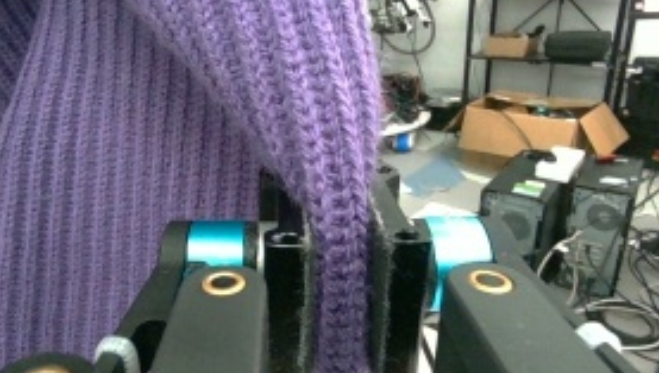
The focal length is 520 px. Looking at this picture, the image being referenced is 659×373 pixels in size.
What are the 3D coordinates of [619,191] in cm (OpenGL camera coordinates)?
(78.7, -1.3, -150.6)

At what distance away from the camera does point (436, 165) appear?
2680mm

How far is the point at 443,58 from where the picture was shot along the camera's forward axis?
3.277 m

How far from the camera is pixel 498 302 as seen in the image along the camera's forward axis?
0.069 meters

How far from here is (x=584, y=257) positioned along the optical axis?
5.215ft

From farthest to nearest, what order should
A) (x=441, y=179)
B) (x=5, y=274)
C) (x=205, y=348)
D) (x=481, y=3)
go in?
(x=481, y=3) > (x=441, y=179) > (x=5, y=274) > (x=205, y=348)

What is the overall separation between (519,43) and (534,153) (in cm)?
134.2

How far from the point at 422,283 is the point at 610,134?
267.4cm

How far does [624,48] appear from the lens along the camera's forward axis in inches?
102.44

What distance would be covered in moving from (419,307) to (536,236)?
147.1 cm

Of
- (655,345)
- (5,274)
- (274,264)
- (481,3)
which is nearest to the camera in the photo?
(274,264)

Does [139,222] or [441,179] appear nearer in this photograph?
[139,222]

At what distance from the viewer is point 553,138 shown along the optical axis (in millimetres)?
2345

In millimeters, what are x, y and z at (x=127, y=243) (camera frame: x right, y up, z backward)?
(-56, -16, -138)

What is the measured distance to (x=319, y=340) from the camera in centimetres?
9.3

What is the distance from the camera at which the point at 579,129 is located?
230.8 centimetres

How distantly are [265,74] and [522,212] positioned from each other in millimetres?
1461

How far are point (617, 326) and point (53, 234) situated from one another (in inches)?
64.84

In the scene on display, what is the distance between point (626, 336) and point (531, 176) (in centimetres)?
47.9

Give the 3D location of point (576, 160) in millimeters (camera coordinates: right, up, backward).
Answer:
(714, 77, -1592)

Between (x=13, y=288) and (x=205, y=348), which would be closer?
(x=205, y=348)

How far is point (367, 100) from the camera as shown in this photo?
94mm

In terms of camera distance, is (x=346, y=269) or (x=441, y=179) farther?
(x=441, y=179)
